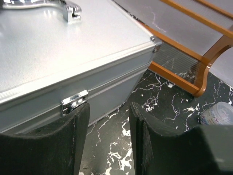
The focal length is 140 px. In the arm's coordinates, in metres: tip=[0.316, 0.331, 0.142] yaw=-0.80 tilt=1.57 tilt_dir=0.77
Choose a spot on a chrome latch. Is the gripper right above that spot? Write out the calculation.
Chrome latch: at (74, 100)
Where the gripper would land: (92, 143)
Gap right in the image ≈ -0.035 m
Gap up in the image ≈ -0.002 m
Image right, in the arm's axes = (cos(yaw), sin(yaw)) = (cos(-0.80), sin(-0.80)) = (0.697, -0.717)
Image up, in the arm's axes = (-sin(yaw), cos(yaw)) = (0.717, 0.697)
Move = gap right × image right + gap up × image up = -0.035 × (0.697, -0.717) + (-0.002) × (0.717, 0.697) = (-0.026, 0.024) m
New position = tip + move = (0.316, 0.331) + (-0.026, 0.024) = (0.290, 0.355) m
Length of the move = √((-0.026)² + 0.024²) = 0.035 m
Lined up (within 0.02 m)? 0.035 ≥ 0.02, so no
